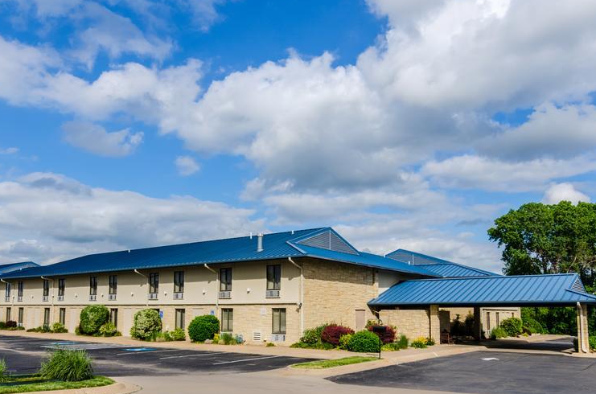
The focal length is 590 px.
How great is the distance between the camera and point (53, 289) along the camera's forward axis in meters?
51.0

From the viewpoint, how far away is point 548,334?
182 ft

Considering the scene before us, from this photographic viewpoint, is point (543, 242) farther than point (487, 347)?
Yes

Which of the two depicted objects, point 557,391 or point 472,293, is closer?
point 557,391

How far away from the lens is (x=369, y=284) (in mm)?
39213

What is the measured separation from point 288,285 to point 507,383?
55.4ft

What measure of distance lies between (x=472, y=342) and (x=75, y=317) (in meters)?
31.1

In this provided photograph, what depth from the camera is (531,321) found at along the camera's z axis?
182ft

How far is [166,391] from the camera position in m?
15.4

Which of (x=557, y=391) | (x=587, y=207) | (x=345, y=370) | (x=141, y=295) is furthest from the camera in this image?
(x=587, y=207)

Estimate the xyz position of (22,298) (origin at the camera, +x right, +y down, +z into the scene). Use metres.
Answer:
(-26.27, 9.73, 54.59)

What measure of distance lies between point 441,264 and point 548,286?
21521mm

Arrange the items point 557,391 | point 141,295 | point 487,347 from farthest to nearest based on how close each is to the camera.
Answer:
point 141,295, point 487,347, point 557,391

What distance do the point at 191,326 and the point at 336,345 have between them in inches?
389

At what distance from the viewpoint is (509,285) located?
35.6 m

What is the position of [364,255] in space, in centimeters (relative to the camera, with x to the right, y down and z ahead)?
(471, 418, 4230)

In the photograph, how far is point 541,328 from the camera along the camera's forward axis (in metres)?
56.6

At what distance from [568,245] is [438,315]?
31.3 meters

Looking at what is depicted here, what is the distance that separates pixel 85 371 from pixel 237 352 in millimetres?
14399

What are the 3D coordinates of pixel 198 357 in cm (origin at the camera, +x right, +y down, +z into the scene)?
(-456, 735, 2656)

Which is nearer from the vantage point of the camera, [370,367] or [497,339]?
[370,367]

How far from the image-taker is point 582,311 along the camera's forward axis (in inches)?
1226

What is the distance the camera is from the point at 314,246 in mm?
36726
